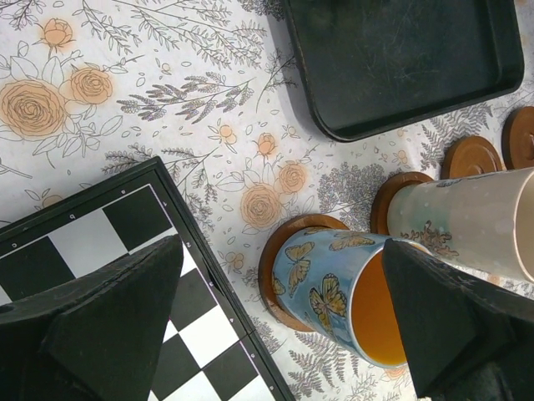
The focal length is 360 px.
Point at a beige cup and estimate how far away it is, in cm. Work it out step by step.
Pixel: (494, 220)
Edge pixels: (473, 267), (495, 173)
Apparent span = √((495 − 473)² + (267 − 173)²) = 97 px
Actual span ≈ 7.8 cm
Distance from the camera = focal length × actual span ÷ apparent span = 360 × 7.8 ÷ 97 = 28.9 cm
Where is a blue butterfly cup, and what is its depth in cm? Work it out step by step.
Pixel: (329, 287)
Edge pixels: (333, 340), (357, 232)
Apparent span = √((357 − 333)² + (340 − 232)²) = 111 px
Actual span ≈ 7.4 cm
Distance from the camera = focal length × actual span ÷ apparent span = 360 × 7.4 ÷ 111 = 24.0 cm
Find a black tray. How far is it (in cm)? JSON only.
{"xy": [403, 60], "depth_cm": 39.9}
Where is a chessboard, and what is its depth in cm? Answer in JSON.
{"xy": [217, 367], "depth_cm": 28.1}
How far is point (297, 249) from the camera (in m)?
0.290
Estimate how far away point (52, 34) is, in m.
0.246
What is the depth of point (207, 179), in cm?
29.7
